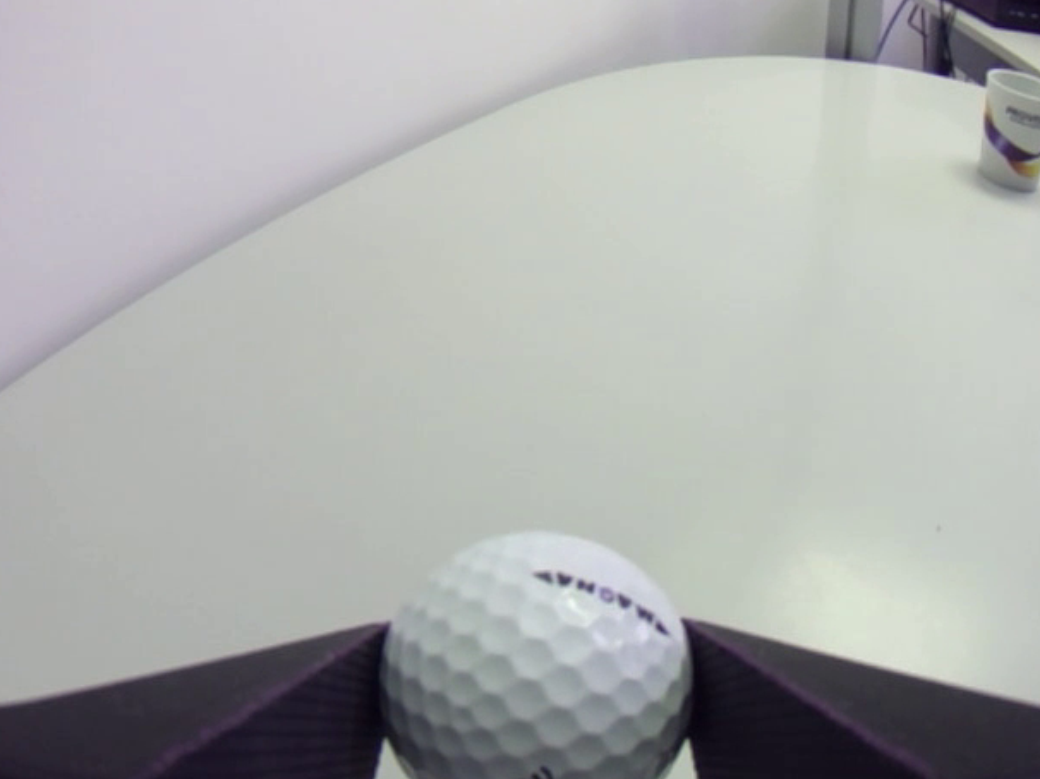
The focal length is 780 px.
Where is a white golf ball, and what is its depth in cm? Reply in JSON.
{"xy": [536, 682], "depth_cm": 10.8}
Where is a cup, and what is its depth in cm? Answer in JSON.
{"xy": [1021, 129], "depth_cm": 56.8}
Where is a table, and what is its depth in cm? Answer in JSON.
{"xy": [771, 388], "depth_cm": 44.3}
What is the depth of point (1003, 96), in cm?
56.4
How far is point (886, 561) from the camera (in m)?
0.349
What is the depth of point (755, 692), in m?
0.094
